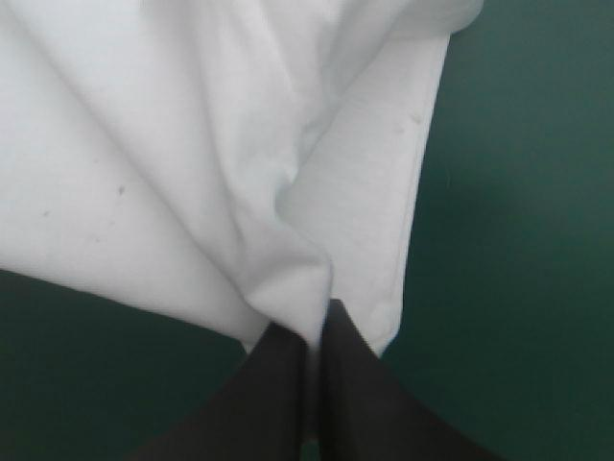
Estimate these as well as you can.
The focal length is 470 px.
Q: Please report the distance between the lens and the spot at (484, 44). In centimeters, please.
A: It's about 15.6 cm away.
Q: What's the range from the camera to the spot at (381, 424)? In centimeters, please.
A: That's 6.8 cm.
Q: Between the spot at (432, 146) and the spot at (256, 428), which is nearer the lens?
A: It looks like the spot at (256, 428) is nearer.
Q: Estimate the distance between the camera and the spot at (556, 287). In centimeters, please.
A: Depth: 16.9 cm.
Q: The spot at (338, 189) — depth? In centimeters, please.
A: Estimated at 16.4 cm.
Q: How far does the spot at (361, 181) lie from the point of view of this shot? In centimeters, please.
A: About 16.4 cm.
